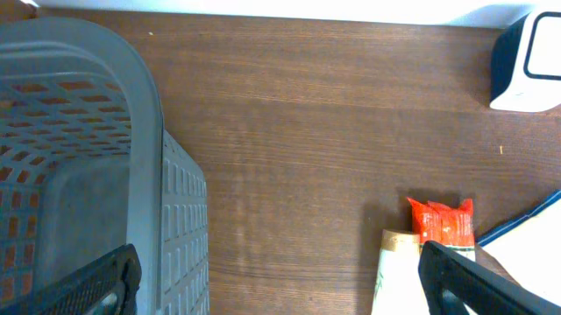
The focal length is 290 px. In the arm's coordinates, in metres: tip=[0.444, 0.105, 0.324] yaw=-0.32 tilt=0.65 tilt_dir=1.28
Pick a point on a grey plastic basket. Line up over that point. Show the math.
Grey plastic basket: at (103, 185)
Going straight down, the gripper lands at: (286, 224)
Offset right in the picture ≈ -0.278 m
Offset up in the picture ≈ 0.056 m
Picture right, in the arm's axes = (cos(yaw), sin(yaw)) = (cos(-0.32), sin(-0.32)) = (0.949, -0.315)
Picture up, in the arm's axes = (-sin(yaw), cos(yaw)) = (0.315, 0.949)
Move = offset right × picture right + offset up × picture up = -0.278 × (0.949, -0.315) + 0.056 × (0.315, 0.949) = (-0.246, 0.141) m
New position = tip + move = (0.444, 0.105) + (-0.246, 0.141) = (0.198, 0.246) m
Distance to move = √((-0.246)² + 0.141²) = 0.284 m
Lined up before the move (within 0.02 m)? 0.284 ≥ 0.02, so no
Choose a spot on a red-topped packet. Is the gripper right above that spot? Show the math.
Red-topped packet: at (443, 226)
Going straight down, the gripper lands at: (286, 224)
Offset right in the picture ≈ 0.211 m
Offset up in the picture ≈ 0.000 m
Picture right, in the arm's axes = (cos(yaw), sin(yaw)) = (cos(-0.32), sin(-0.32)) = (0.949, -0.315)
Picture up, in the arm's axes = (-sin(yaw), cos(yaw)) = (0.315, 0.949)
Move = offset right × picture right + offset up × picture up = 0.211 × (0.949, -0.315) + 0.000 × (0.315, 0.949) = (0.200, -0.066) m
New position = tip + move = (0.444, 0.105) + (0.200, -0.066) = (0.644, 0.039) m
Distance to move = √(0.200² + (-0.066)²) = 0.211 m
Lined up (within 0.02 m)? 0.211 ≥ 0.02, so no
